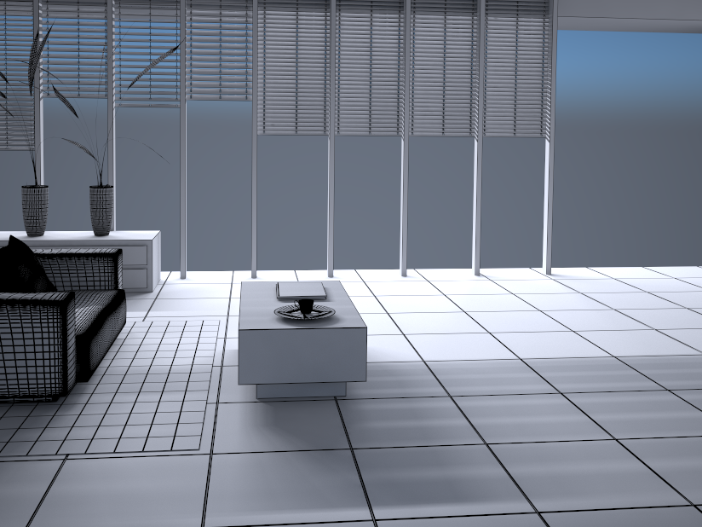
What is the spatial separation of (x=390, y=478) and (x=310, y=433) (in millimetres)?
553

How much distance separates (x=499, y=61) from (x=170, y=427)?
5048 millimetres

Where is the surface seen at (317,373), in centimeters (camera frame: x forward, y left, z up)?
(389, 17, -55)

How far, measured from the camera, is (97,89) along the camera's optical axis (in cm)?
672

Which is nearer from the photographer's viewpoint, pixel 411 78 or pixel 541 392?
pixel 541 392

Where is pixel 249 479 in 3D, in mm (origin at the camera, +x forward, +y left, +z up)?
(3088, 404, -847)

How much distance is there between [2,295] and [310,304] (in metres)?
1.54

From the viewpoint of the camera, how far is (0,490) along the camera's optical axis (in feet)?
9.69

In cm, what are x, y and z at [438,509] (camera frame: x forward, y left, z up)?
(289, -32, -89)

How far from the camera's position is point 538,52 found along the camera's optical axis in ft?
23.7

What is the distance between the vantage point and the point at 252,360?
3.83 meters

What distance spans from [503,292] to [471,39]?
8.06ft

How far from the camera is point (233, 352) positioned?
4.75 meters

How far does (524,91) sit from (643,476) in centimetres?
481

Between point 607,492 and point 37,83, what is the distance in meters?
5.72

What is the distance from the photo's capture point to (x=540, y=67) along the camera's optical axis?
7224 mm

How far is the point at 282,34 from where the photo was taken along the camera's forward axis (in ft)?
22.5

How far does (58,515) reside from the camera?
278 centimetres

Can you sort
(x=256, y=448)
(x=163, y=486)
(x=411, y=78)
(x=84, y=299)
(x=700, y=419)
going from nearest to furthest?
(x=163, y=486) < (x=256, y=448) < (x=700, y=419) < (x=84, y=299) < (x=411, y=78)

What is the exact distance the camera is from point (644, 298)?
21.2ft

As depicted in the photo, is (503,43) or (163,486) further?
(503,43)

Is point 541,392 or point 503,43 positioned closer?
point 541,392

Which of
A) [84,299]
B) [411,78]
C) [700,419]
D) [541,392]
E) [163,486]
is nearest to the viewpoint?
[163,486]
